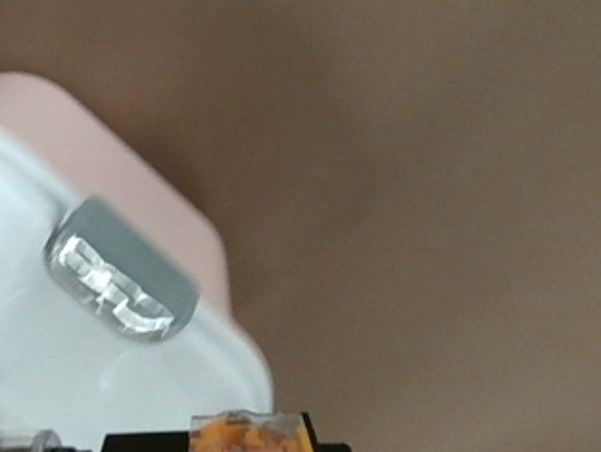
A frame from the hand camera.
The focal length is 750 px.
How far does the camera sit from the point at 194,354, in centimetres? 31.8 cm
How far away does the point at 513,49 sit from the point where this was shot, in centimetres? 42.2 cm
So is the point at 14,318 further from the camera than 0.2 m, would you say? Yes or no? yes
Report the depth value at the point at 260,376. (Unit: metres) 0.338 m
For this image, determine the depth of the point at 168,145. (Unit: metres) 0.436 m
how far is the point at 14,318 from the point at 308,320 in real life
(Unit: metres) 0.239 m
